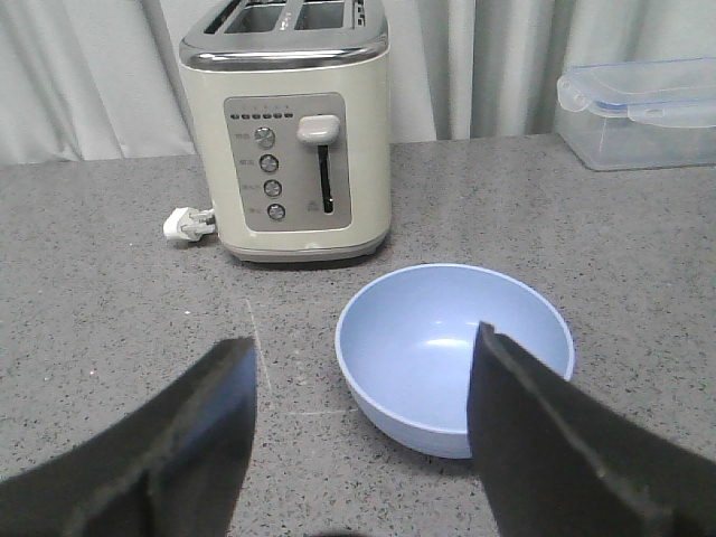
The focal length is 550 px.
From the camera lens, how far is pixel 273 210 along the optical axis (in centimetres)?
42.4

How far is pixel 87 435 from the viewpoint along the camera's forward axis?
0.340 metres

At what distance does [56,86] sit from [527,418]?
0.687 m

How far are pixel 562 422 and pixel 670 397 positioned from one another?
31.5 centimetres

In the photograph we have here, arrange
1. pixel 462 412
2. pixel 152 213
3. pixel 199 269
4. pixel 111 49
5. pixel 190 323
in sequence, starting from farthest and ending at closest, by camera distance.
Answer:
pixel 111 49 > pixel 152 213 > pixel 199 269 > pixel 190 323 > pixel 462 412

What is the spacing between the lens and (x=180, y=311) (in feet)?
1.415

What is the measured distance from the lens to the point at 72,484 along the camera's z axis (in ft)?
0.213

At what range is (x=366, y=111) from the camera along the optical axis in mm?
389

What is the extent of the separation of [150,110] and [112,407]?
1.296ft

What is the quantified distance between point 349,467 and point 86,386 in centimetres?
19.0

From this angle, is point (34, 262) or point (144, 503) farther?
point (34, 262)

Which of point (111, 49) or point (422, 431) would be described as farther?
point (111, 49)

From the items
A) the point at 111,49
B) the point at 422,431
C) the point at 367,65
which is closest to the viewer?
the point at 422,431

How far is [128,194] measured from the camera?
0.597 meters

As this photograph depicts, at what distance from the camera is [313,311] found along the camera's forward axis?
423 mm

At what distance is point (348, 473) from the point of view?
1.015 feet

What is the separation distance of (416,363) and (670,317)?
7.52 inches

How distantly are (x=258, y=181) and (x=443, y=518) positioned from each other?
256 millimetres

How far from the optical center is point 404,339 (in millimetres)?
372

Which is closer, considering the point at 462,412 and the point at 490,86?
the point at 462,412

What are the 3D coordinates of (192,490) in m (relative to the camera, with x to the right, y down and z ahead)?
(-0.025, 0.037, 0.082)

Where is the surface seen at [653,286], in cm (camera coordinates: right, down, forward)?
(22.8, 3.3, 42.8)

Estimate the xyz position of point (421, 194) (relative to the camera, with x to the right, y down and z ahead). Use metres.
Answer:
(0.064, -0.051, 0.567)
